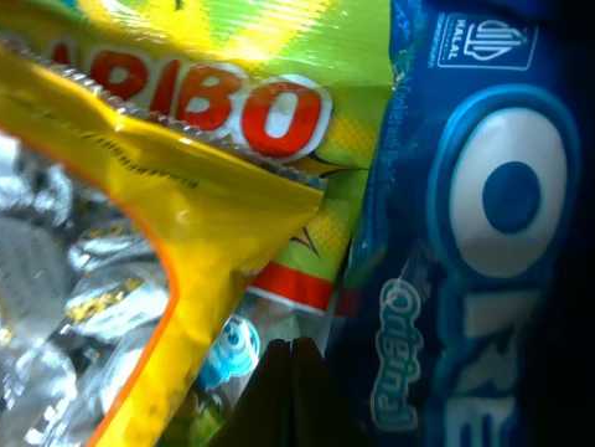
In this image, the depth of the spot at pixel x=508, y=374 is roughly eight centimetres.
The estimated depth of the spot at pixel x=436, y=210 from the camera is eight centimetres.
From where the picture was taken, the spot at pixel x=392, y=175 is about eight centimetres away.
In this image, the depth of the spot at pixel x=174, y=374 is roughly eight centimetres.
For the spot at pixel x=487, y=298 versus the spot at pixel x=102, y=31, the deeper object is the spot at pixel x=102, y=31.
The spot at pixel x=522, y=205 lies at roughly seven centimetres from the camera.
